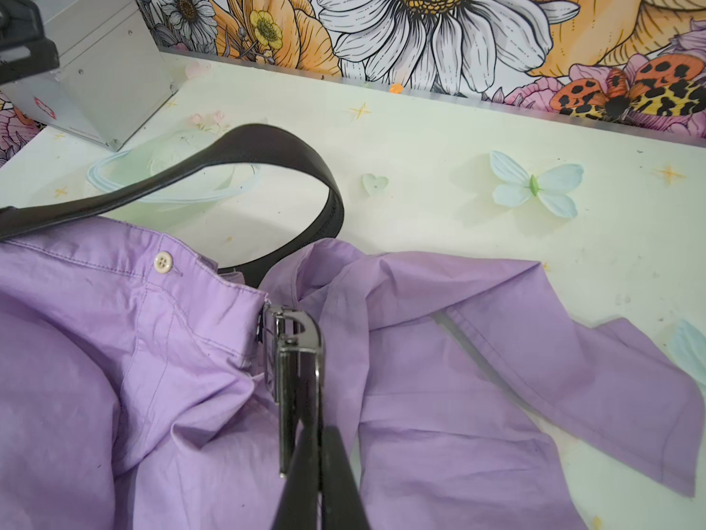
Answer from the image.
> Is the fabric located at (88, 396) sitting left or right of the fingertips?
Left.
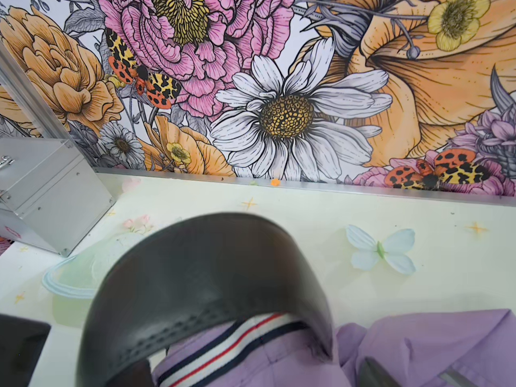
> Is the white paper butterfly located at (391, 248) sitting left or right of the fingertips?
Right.
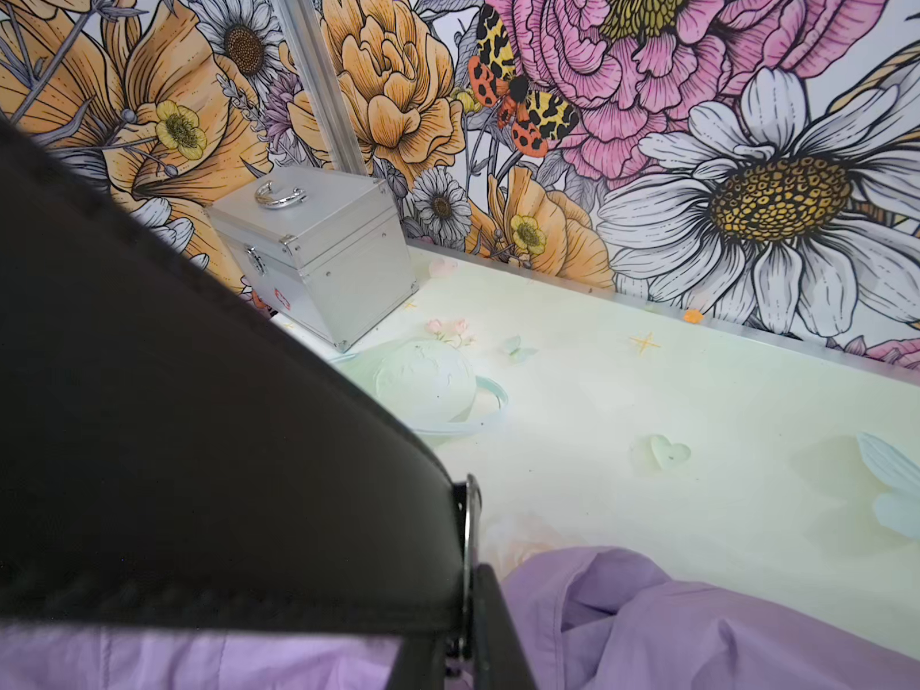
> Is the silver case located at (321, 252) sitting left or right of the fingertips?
Left.
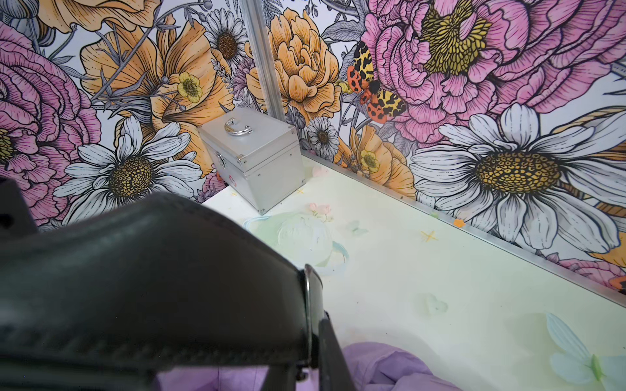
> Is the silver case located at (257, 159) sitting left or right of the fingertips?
Left.
